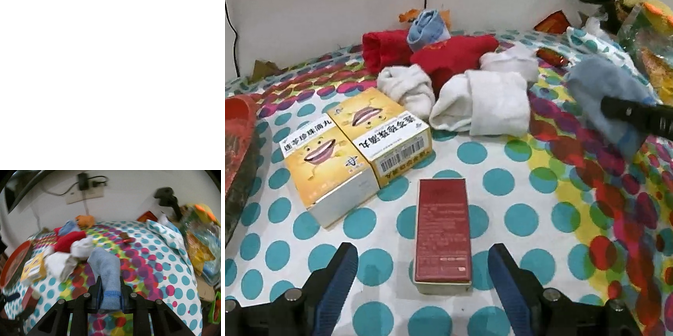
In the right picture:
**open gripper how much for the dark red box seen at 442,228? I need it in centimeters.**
3 cm

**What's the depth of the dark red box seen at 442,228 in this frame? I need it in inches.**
5 in

